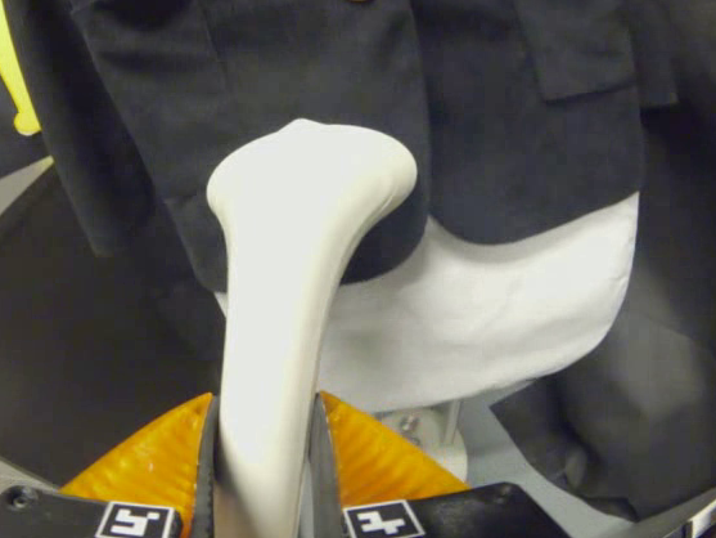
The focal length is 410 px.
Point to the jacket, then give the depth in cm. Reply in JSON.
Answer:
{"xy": [336, 8], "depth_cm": 17.4}

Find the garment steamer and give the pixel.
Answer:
[278, 315]

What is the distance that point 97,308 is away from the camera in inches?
12.74

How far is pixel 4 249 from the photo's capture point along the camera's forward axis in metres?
0.21

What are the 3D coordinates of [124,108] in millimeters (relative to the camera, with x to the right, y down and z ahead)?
(-132, -106, 195)

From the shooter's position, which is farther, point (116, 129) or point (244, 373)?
point (116, 129)

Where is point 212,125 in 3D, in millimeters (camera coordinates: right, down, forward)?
(-78, -91, 206)

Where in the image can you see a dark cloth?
(631,407)

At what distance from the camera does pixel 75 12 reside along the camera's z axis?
0.510 feet

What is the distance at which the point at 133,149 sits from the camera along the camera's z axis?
257mm

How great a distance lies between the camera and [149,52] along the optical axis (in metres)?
0.18

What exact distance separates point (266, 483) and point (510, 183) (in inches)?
9.05

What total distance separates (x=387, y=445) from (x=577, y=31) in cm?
27.4

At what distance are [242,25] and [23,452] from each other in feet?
1.06

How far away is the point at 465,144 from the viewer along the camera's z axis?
234mm

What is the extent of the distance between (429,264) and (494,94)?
13.6 cm

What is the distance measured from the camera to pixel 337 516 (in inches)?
2.79

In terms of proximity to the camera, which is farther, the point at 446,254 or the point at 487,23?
the point at 446,254

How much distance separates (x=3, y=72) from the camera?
1.373ft

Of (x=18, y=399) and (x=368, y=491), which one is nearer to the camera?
(x=368, y=491)

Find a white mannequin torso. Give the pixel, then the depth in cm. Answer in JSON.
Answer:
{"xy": [463, 303], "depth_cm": 31.0}
